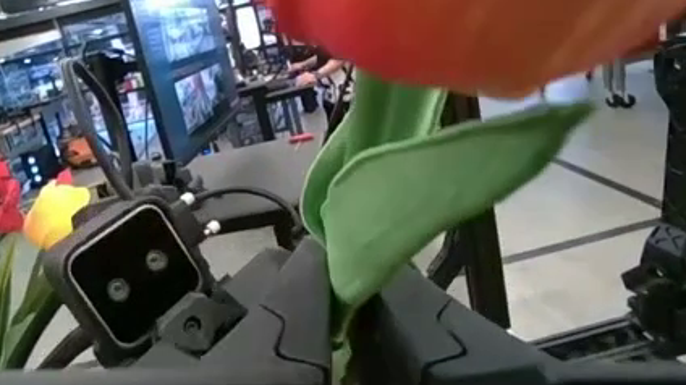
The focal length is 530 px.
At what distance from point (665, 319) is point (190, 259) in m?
0.741

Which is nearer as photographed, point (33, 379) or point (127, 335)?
point (33, 379)

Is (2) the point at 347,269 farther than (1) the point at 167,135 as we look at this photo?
No

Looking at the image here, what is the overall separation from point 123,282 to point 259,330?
0.154m

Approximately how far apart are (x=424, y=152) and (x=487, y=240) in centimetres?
60.1

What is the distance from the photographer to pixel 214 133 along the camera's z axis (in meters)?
1.286

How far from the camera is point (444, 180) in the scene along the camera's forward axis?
0.071 m

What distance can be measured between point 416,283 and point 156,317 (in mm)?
153

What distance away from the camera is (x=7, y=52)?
4688 millimetres

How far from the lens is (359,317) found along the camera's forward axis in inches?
3.47

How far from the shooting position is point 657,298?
757 mm

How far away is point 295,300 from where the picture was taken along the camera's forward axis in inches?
2.98

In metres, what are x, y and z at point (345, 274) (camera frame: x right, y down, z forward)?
(0.000, 0.013, 0.084)

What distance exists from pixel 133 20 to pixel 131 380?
40.91 inches

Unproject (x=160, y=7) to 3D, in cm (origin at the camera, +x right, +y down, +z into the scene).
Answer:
(-39.2, -40.0, 107.1)

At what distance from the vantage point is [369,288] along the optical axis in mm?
81

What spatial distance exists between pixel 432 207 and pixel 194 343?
131mm

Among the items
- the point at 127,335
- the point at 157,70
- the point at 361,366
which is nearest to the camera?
the point at 361,366

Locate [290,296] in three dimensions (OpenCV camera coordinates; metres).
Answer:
(-0.008, 0.015, 0.077)

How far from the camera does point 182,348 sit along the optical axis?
0.173m

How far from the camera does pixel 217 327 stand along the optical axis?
0.185 m

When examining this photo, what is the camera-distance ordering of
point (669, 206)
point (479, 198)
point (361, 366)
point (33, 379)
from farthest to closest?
point (669, 206) > point (361, 366) > point (479, 198) > point (33, 379)

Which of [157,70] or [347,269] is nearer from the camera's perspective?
[347,269]
